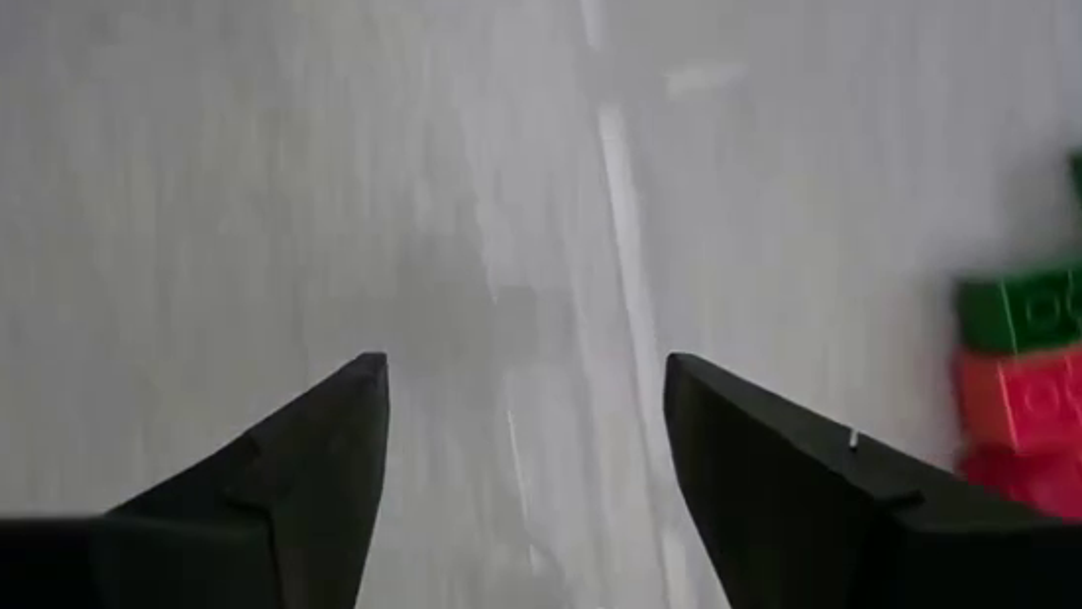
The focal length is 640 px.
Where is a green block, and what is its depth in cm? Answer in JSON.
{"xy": [1026, 311], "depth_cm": 24.2}
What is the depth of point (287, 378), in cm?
25.6
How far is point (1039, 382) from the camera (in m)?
0.24
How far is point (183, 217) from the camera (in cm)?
25.5
